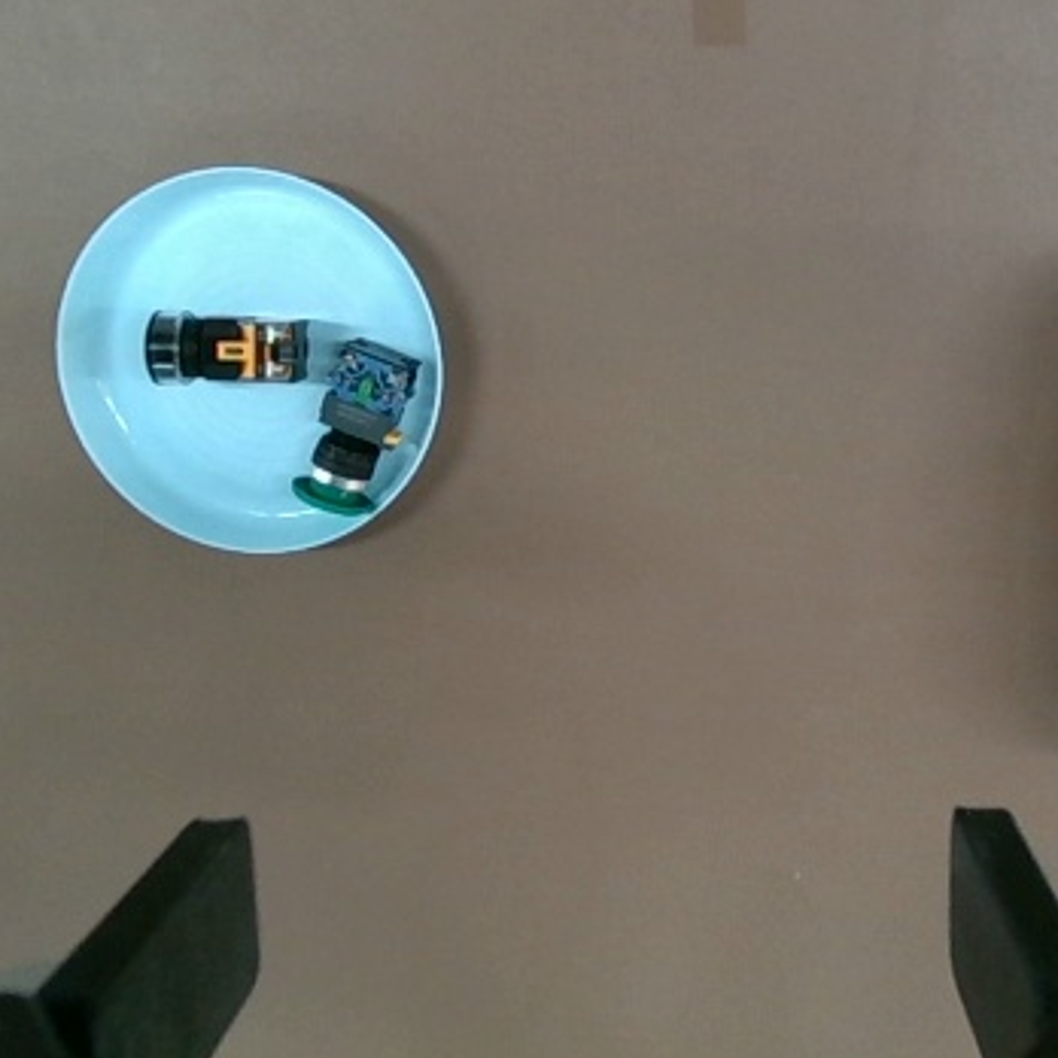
### Before I do anything, I need to know how wide the light blue plate is.
[a] 54.4cm
[b] 31.7cm
[c] 18.5cm
[d] 10.8cm
[c]

### If I'm looking through this camera, how far away is the light blue plate?
[a] 16.2cm
[b] 24.8cm
[c] 37.9cm
[d] 57.9cm
[d]

### What's the length of the vector from the light blue plate at column 190, row 469 to the orange switch at column 235, row 348?
[a] 3.0cm
[b] 5.1cm
[c] 1.8cm
[d] 8.6cm
[d]

